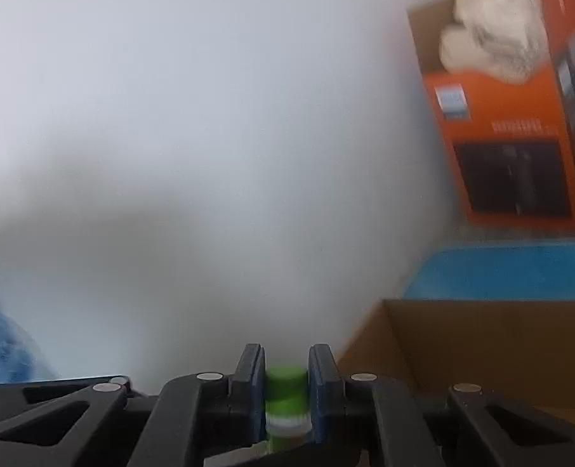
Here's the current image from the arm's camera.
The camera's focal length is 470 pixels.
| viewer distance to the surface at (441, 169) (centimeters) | 152.6 |
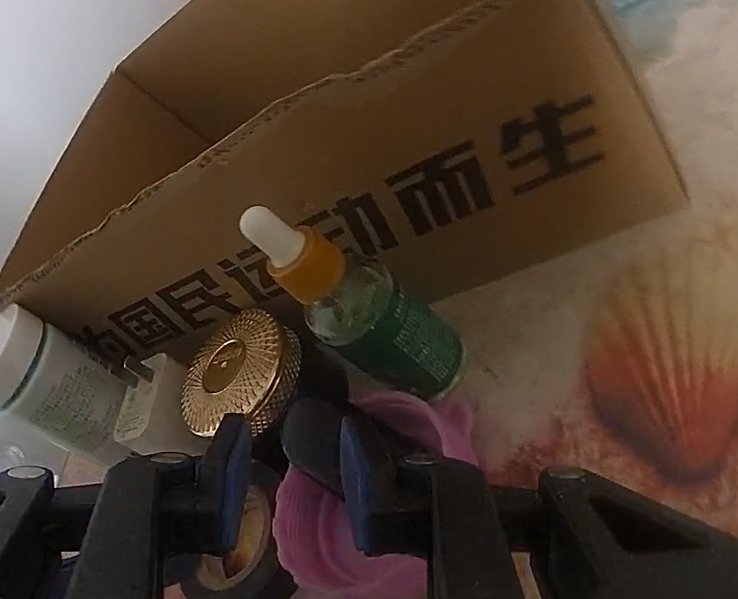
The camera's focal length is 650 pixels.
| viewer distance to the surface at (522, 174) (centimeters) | 20.0 |
